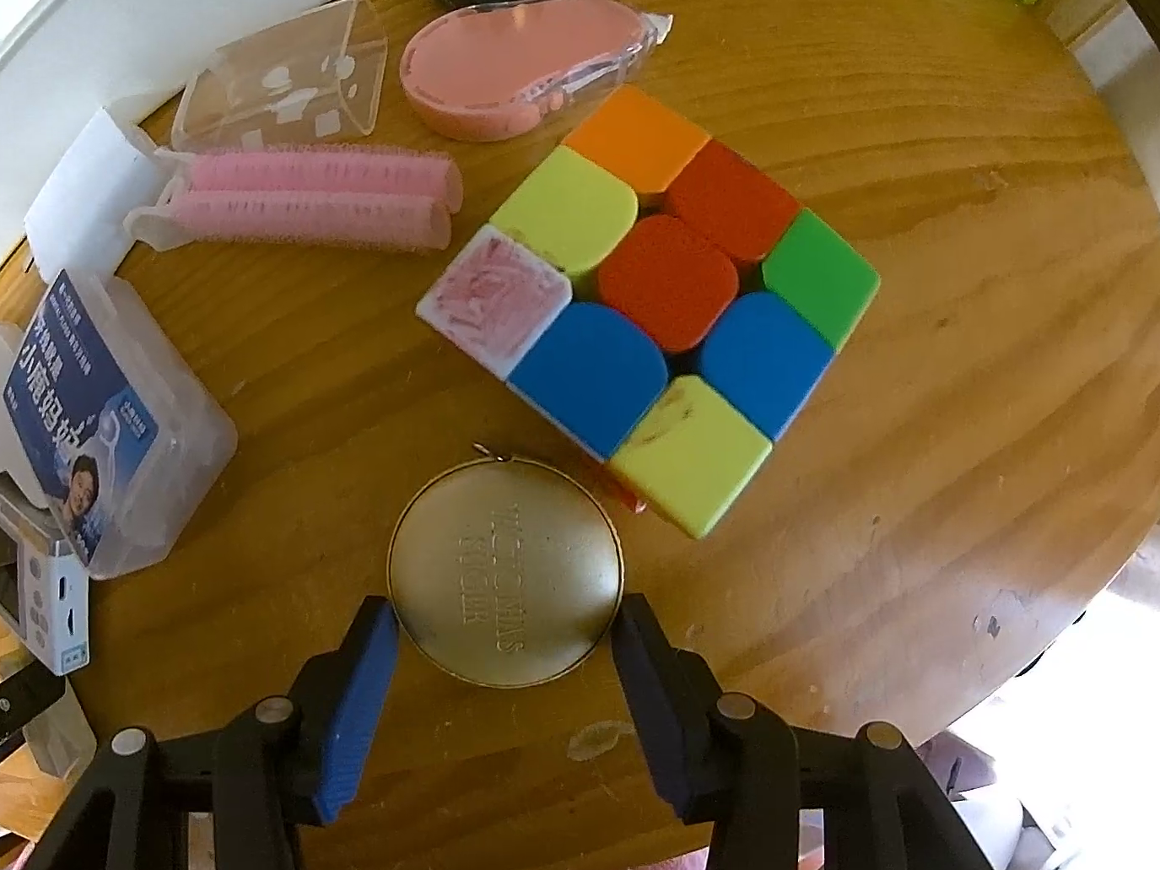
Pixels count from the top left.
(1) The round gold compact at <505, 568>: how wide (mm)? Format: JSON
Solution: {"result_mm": 53}
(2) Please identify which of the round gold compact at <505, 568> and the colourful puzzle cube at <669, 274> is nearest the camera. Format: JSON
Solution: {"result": "colourful puzzle cube"}
